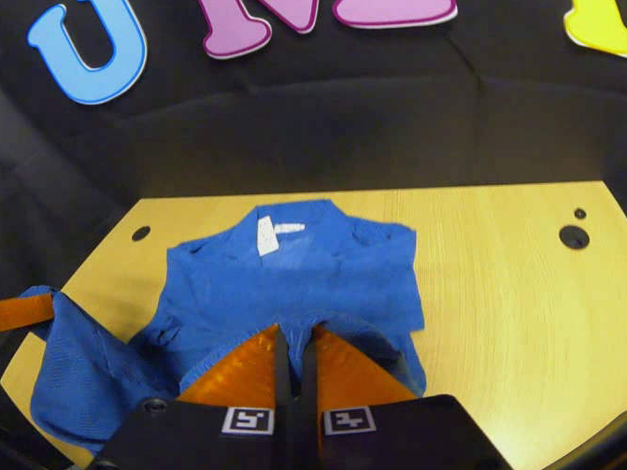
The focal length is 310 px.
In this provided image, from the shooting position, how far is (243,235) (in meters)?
0.502

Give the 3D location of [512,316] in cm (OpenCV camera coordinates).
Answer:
(24.0, 11.8, 29.1)

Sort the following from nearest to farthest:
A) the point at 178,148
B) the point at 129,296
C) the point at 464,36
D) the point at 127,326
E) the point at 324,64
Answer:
the point at 464,36 < the point at 324,64 < the point at 127,326 < the point at 129,296 < the point at 178,148

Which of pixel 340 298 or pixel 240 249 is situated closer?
pixel 340 298

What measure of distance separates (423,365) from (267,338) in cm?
23.7

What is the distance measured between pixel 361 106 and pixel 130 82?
429 millimetres

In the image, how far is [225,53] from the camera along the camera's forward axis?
13.88 inches

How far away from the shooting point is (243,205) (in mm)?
596

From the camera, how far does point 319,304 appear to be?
36.6cm

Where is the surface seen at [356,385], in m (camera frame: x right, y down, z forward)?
(0.016, 0.060, 0.093)

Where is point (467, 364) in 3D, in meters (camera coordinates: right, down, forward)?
(0.170, 0.165, 0.268)

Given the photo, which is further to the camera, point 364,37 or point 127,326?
point 127,326

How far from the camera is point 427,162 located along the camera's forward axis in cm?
45.5

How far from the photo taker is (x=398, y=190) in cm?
52.1

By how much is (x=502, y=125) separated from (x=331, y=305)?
0.384m

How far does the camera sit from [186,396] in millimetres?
79

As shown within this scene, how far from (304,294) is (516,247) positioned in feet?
1.018

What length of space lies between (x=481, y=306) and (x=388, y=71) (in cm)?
36.2

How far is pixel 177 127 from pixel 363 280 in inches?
17.94

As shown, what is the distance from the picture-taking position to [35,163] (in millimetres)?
526

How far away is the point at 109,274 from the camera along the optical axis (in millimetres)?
514

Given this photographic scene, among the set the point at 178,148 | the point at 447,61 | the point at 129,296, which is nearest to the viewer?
the point at 447,61
